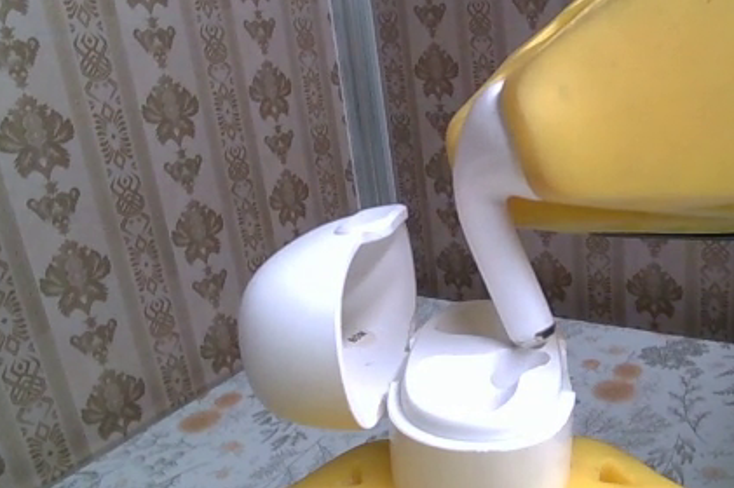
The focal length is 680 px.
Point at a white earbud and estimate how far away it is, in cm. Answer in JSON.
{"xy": [499, 229], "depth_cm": 8.4}
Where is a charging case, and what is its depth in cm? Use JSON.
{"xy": [476, 473], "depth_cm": 6.6}
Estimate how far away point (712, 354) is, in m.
0.704
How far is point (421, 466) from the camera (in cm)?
6.8
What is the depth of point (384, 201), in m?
0.981
